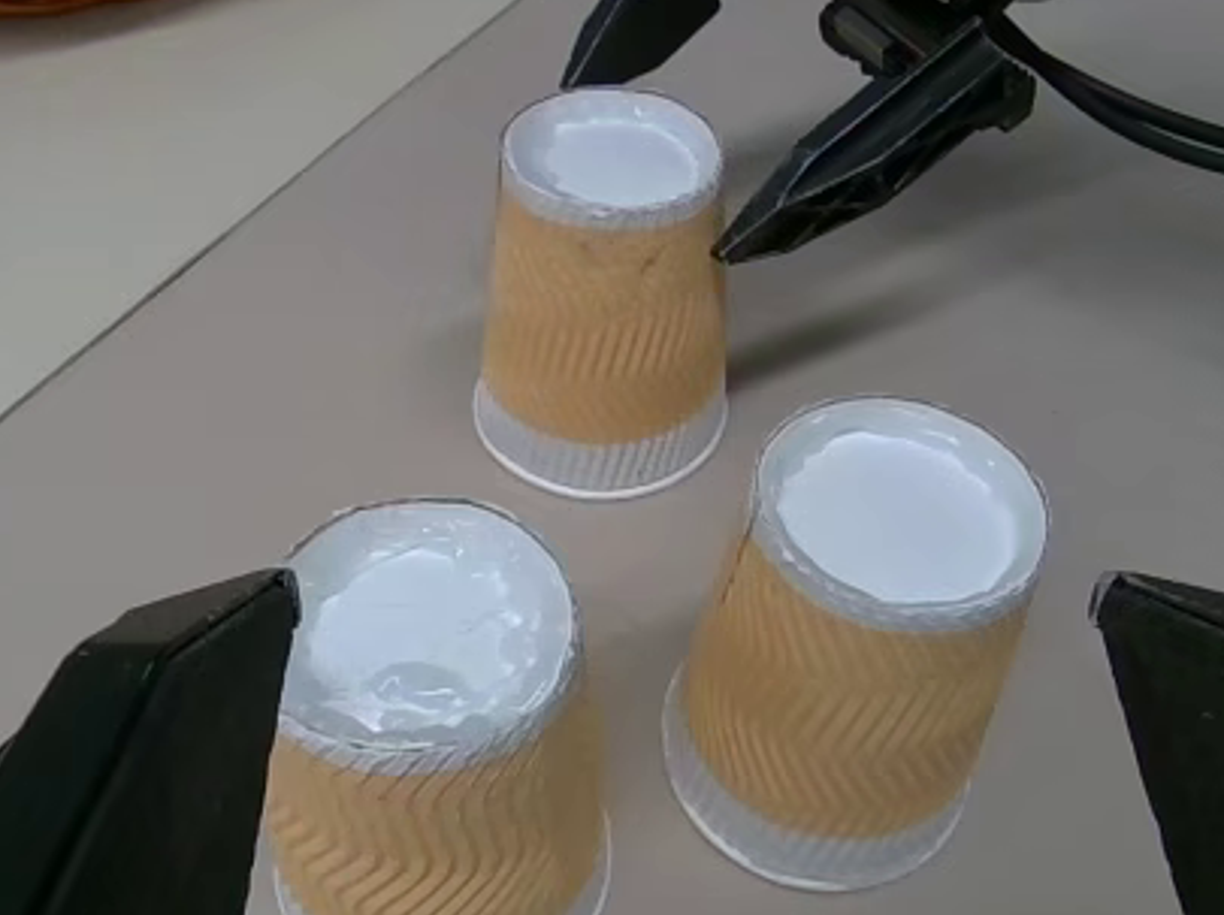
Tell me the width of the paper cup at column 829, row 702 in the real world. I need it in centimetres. 5.5 centimetres.
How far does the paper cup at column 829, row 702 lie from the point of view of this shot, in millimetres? 213 millimetres.
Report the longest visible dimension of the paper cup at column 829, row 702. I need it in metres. 0.099 metres.
